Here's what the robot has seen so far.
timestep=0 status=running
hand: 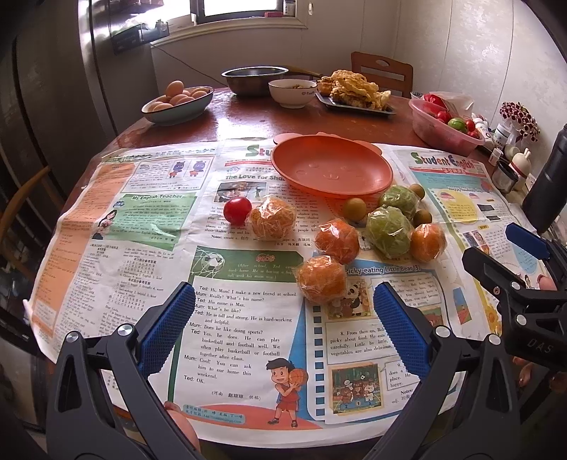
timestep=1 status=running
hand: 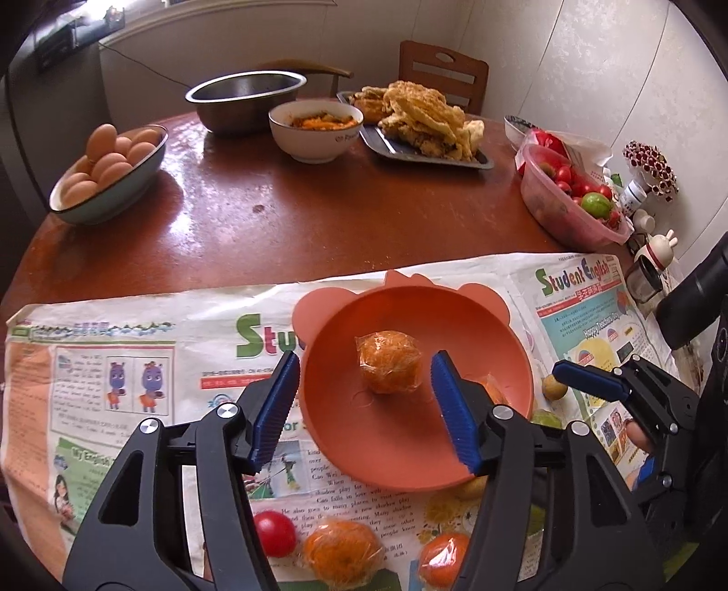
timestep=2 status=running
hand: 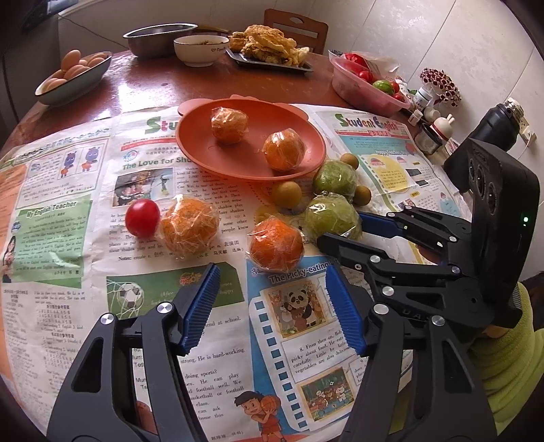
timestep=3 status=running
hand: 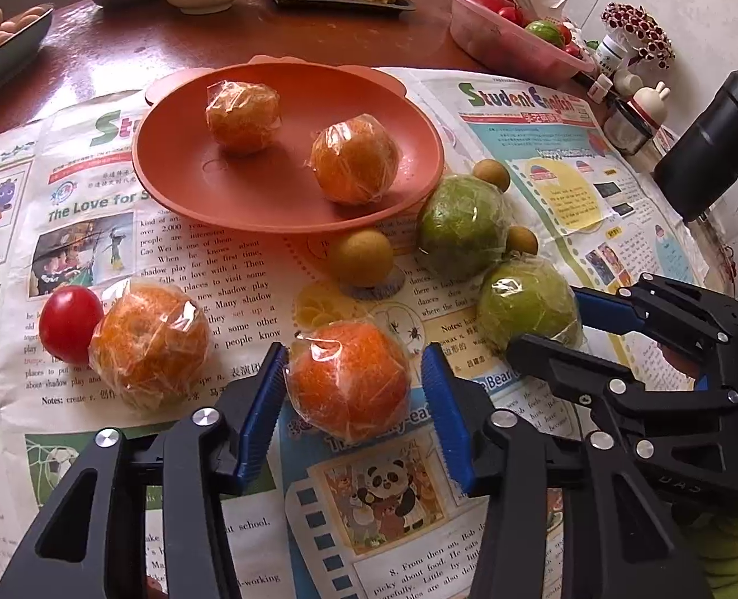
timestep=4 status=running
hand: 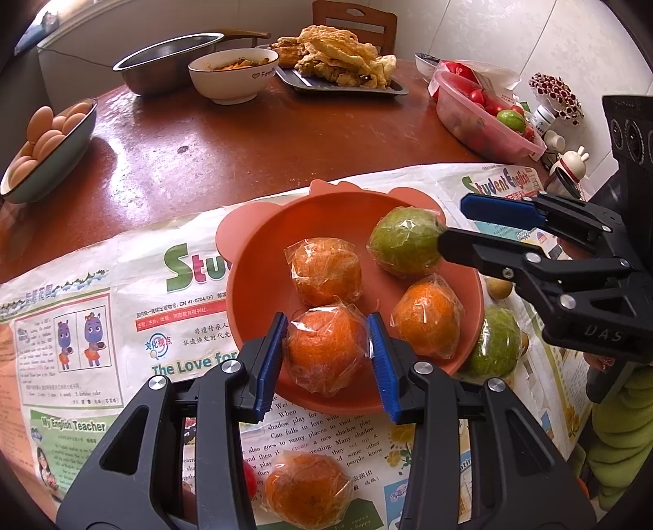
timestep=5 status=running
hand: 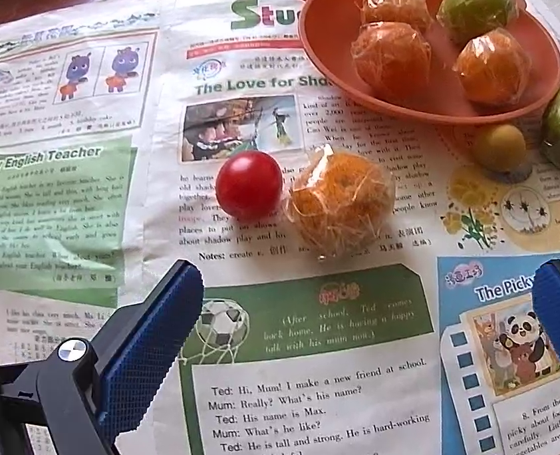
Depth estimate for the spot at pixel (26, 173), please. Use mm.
197mm
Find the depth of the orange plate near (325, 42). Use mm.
204mm
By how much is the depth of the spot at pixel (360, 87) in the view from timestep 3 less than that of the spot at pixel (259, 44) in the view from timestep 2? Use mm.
183mm
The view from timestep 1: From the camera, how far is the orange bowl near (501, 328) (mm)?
190mm
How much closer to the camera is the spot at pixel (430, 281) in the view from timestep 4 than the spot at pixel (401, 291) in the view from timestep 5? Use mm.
35mm
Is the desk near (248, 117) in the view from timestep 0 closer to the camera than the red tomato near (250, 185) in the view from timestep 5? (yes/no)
no
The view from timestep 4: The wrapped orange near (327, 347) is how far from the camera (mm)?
95mm
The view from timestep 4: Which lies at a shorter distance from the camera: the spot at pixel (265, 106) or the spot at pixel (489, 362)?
the spot at pixel (489, 362)
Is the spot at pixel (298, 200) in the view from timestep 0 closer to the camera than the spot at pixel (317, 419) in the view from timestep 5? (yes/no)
no
